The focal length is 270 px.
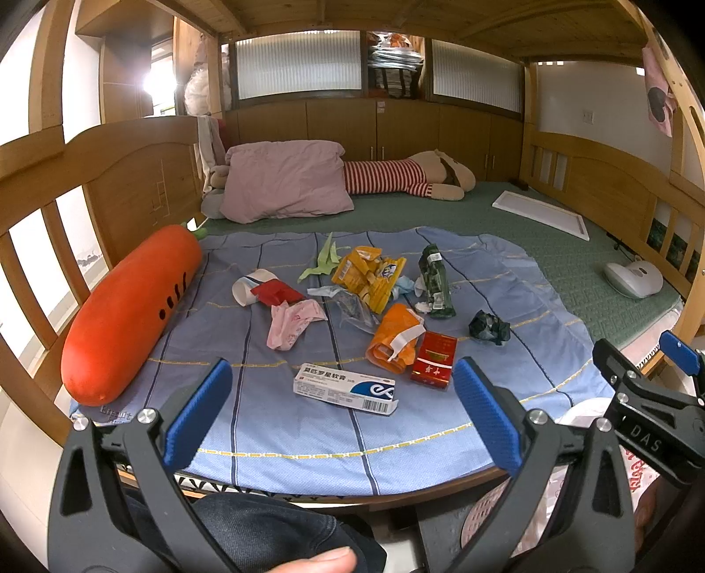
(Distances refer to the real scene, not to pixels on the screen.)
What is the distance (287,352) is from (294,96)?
1.417 meters

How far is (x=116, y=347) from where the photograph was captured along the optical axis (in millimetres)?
300

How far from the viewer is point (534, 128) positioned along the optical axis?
1241mm

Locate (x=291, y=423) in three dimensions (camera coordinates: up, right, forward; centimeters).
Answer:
(-18.2, -6.5, 31.7)

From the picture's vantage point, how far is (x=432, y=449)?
278mm

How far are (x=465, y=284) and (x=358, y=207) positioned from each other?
584 mm

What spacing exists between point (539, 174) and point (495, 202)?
2.314ft

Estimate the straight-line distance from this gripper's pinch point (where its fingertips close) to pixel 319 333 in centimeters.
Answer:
33.7

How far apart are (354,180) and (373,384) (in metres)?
0.966

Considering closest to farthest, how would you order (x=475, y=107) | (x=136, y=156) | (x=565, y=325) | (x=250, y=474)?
(x=250, y=474) < (x=565, y=325) < (x=136, y=156) < (x=475, y=107)

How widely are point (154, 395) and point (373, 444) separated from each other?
1.120ft

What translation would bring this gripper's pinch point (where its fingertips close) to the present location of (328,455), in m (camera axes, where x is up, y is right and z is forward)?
(-0.173, -0.015, 0.150)

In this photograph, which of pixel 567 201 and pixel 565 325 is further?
pixel 567 201

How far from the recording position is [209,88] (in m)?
1.033

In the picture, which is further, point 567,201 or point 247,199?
point 567,201

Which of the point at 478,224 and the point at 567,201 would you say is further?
the point at 567,201

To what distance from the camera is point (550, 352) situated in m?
0.375

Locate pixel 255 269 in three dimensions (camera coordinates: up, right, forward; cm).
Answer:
(3.7, -21.5, 65.3)

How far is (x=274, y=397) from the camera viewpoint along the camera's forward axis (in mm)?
352

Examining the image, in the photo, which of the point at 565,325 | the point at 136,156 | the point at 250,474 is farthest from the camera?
the point at 136,156

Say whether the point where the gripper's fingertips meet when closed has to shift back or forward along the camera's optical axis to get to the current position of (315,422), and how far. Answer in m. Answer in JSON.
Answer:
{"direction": "forward", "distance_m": 0.188}

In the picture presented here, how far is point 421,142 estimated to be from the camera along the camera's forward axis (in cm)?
136.8

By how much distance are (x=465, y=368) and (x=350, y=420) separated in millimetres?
266

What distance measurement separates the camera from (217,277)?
0.617 metres

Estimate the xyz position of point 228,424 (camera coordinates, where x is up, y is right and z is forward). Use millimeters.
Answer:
(-190, -154, 309)

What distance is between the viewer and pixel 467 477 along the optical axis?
0.817 feet

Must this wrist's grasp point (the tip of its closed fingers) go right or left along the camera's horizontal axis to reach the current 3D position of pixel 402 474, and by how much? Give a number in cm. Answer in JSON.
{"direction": "right", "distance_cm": 7.2}
